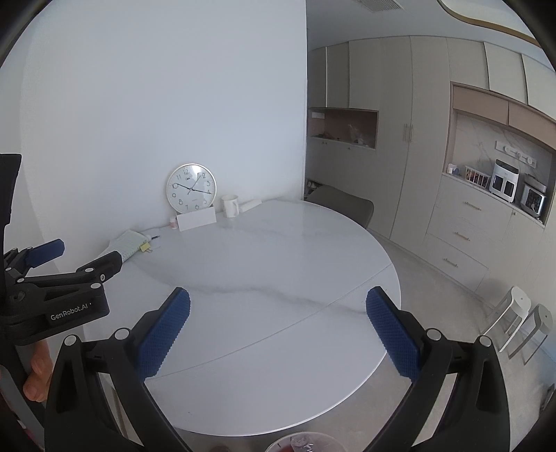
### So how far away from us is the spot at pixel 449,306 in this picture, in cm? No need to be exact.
It's roughly 130 cm from the lens.

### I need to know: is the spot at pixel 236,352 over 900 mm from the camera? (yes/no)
No.

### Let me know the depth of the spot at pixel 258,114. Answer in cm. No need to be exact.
102 cm or so.

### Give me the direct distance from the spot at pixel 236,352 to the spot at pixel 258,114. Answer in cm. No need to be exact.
108 cm

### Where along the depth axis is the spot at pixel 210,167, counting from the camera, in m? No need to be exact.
Roughly 1.01 m from the viewpoint.

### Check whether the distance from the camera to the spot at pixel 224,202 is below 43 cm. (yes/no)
No.

